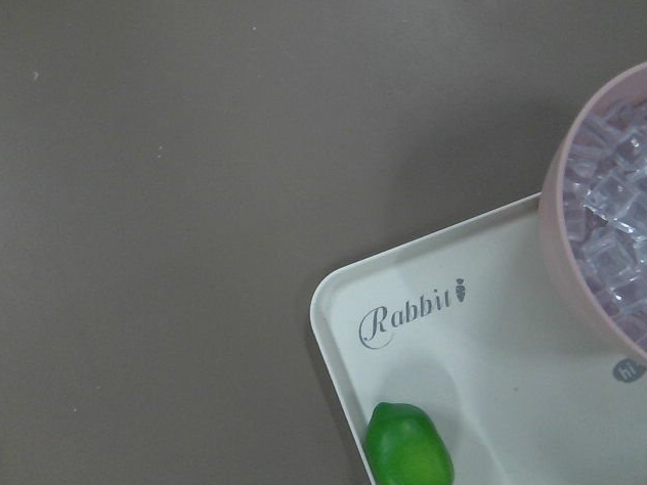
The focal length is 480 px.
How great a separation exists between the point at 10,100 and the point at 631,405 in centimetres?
52.1

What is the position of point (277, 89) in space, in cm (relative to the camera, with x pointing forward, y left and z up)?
(38.2, 3.6, 12.2)

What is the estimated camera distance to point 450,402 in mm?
333

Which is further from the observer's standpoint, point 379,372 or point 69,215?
point 69,215

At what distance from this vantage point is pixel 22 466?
12.79 inches

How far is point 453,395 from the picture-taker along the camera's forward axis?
0.334 meters

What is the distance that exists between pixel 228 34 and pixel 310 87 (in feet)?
0.270

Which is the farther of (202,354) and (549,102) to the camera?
(549,102)

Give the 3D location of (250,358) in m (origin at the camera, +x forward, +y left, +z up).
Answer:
(0.341, 0.052, -0.083)

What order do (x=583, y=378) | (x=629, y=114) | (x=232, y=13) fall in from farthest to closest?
(x=232, y=13) > (x=583, y=378) > (x=629, y=114)

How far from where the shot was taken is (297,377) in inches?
13.32

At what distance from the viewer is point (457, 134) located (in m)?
0.376

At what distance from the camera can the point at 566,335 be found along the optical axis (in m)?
0.343

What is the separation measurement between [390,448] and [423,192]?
184mm

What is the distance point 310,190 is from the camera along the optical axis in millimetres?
365

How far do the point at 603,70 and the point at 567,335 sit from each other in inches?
8.61

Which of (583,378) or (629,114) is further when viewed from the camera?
(583,378)

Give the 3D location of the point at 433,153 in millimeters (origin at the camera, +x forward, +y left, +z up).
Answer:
(372, -86, 69)

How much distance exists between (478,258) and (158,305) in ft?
0.782

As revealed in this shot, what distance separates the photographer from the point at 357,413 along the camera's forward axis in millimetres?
327

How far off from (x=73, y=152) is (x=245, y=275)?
16.7cm

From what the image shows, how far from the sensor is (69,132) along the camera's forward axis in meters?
0.373

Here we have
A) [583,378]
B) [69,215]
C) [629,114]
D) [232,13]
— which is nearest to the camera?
[629,114]
